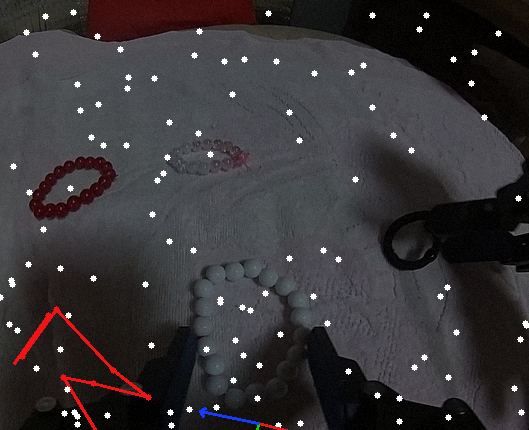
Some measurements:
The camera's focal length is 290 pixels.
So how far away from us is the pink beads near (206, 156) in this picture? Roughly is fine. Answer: Around 20cm.
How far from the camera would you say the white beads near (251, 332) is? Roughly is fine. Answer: Somewhere near 13cm.
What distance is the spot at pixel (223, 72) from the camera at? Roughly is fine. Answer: Depth: 30cm.
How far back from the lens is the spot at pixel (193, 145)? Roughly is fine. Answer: It's roughly 20cm from the lens.
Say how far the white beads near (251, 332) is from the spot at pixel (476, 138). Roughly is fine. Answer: approx 39cm
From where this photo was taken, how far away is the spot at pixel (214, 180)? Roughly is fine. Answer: It's roughly 18cm from the lens.
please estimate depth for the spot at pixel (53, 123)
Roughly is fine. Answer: Roughly 23cm from the viewpoint.
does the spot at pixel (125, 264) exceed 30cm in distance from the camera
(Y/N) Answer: N
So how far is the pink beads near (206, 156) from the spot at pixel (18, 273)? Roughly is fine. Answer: About 15cm.
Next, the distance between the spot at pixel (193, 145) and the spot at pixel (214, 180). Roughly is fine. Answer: They're about 4cm apart.
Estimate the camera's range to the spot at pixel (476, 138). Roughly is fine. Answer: 32cm.
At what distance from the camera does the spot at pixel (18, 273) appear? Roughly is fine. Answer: The spot at pixel (18, 273) sits about 13cm away.
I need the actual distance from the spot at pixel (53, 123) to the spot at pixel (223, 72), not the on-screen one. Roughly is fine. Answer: They're about 19cm apart.
